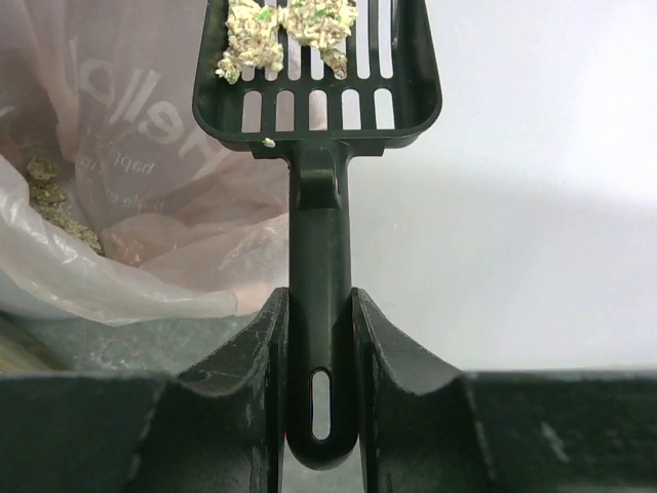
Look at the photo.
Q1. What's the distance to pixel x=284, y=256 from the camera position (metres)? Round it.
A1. Its depth is about 0.25 metres.

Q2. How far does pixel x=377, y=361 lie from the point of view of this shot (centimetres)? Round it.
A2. I'd estimate 8 centimetres.

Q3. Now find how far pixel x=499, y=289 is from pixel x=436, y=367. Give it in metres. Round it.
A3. They're about 0.57 metres apart.

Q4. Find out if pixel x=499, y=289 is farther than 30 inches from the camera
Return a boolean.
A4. false

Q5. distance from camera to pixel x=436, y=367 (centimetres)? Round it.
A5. I'd estimate 8 centimetres.

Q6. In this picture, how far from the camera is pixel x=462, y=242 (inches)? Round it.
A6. Depth: 22 inches.

